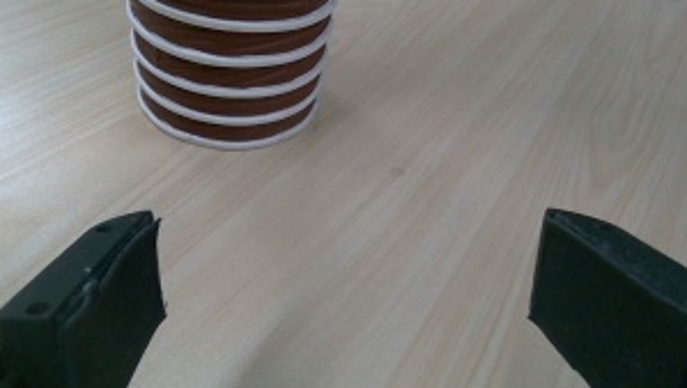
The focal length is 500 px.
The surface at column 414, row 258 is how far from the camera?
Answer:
Maybe 19.5 centimetres.
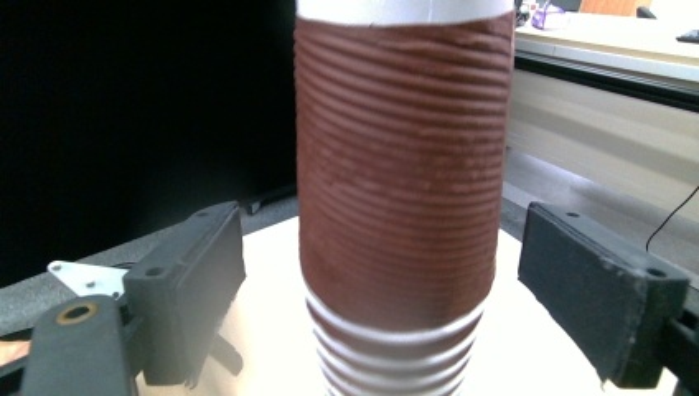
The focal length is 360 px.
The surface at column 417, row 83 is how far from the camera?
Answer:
Maybe 8.1 centimetres.
